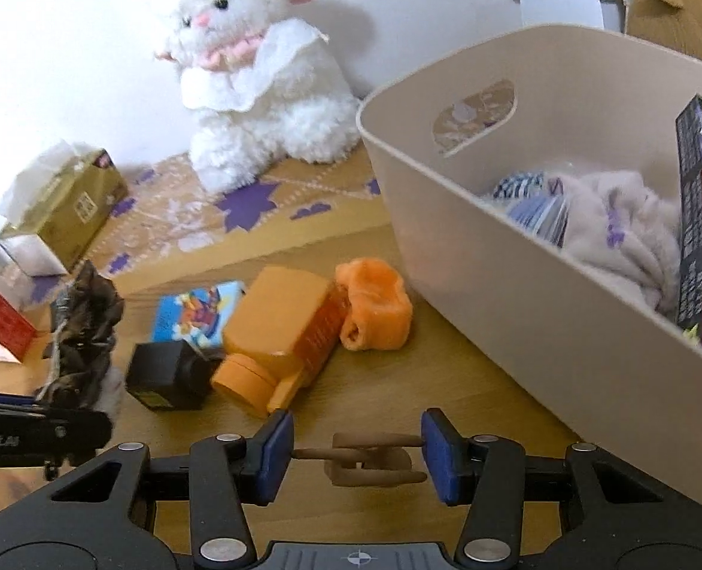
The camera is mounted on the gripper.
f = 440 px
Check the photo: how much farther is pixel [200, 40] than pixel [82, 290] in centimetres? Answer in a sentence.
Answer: Pixel [200, 40] sits deeper in the scene than pixel [82, 290], by 9.3 cm.
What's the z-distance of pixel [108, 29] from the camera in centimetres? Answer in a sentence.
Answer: In camera coordinates, pixel [108, 29] has a depth of 37.0 cm.
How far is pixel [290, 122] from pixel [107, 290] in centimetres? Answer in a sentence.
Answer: A straight line from pixel [290, 122] to pixel [107, 290] would be 21.2 cm long.
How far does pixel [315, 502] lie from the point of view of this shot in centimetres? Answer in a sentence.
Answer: The distance from the camera to pixel [315, 502] is 20.0 cm.
